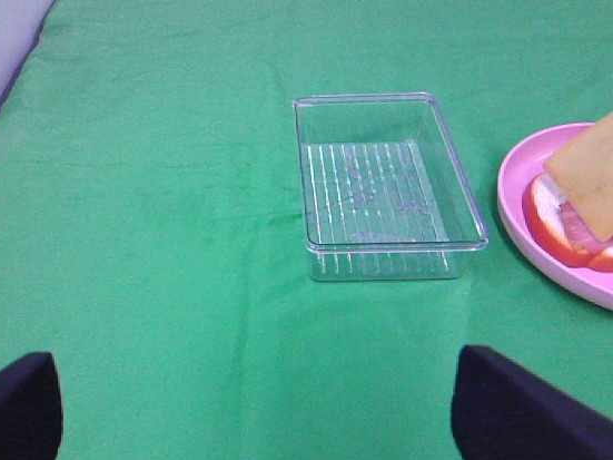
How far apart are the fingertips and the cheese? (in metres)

Looks like 0.411m.

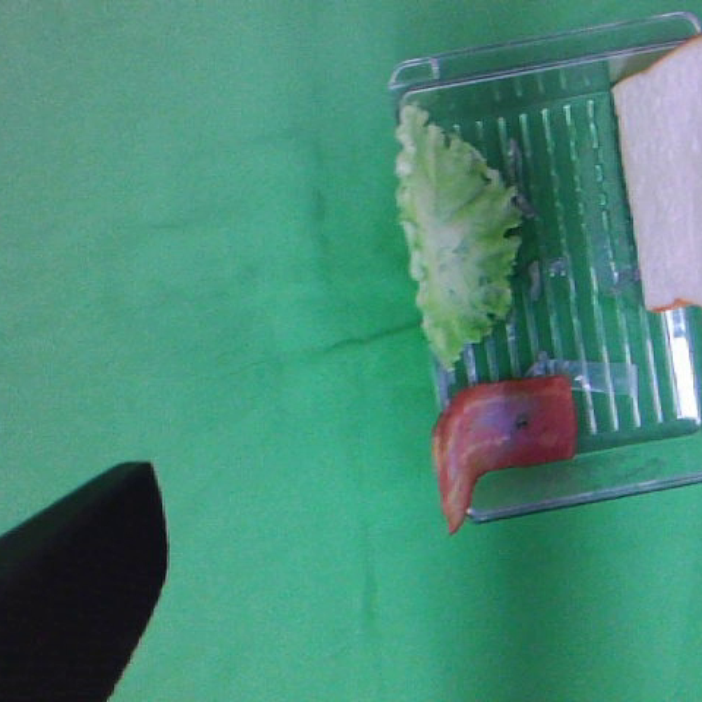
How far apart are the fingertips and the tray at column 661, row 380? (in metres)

Looks like 0.259m.

